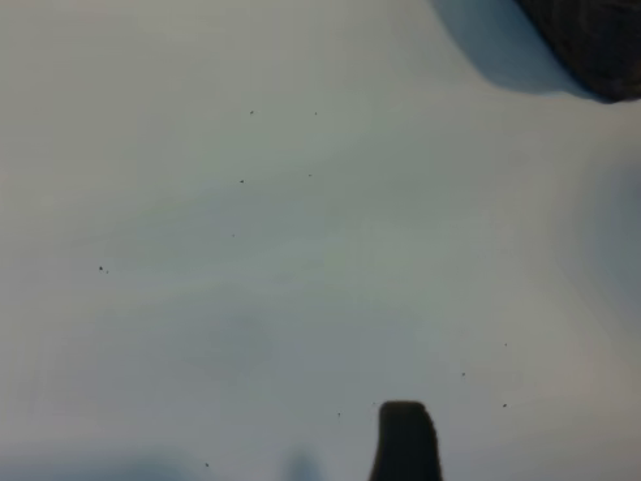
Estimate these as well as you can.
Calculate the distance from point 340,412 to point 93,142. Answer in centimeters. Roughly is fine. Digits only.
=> 21
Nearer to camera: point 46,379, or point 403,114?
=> point 46,379
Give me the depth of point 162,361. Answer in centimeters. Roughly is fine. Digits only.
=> 32
